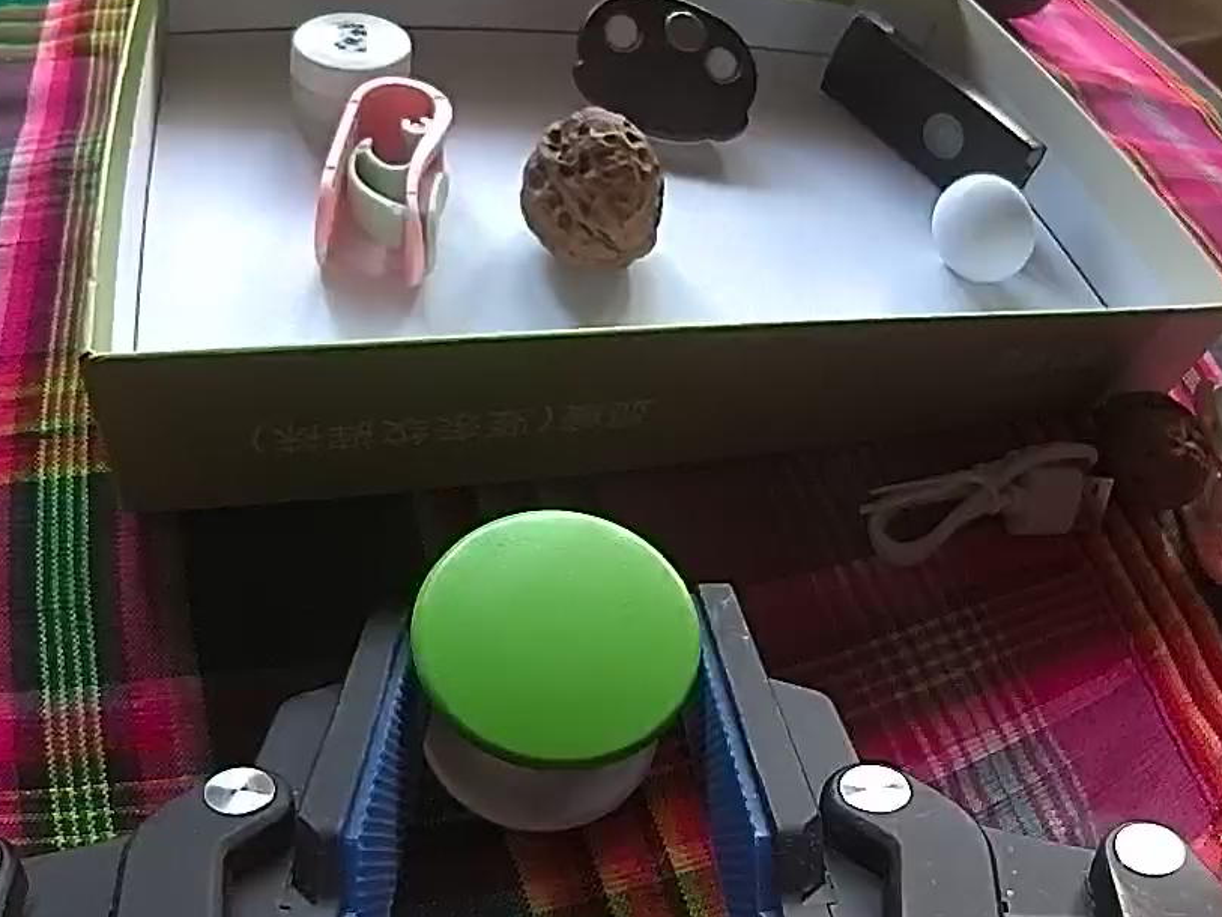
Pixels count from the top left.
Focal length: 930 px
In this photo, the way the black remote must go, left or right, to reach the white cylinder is left.
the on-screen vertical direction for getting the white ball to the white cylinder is up
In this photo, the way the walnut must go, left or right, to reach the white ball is right.
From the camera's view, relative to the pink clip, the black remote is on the right.
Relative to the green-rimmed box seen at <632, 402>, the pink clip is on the left in the image.
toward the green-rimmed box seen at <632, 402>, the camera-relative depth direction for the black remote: closer
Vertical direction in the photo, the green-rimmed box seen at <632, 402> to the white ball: up.
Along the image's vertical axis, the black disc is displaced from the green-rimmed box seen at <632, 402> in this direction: up.
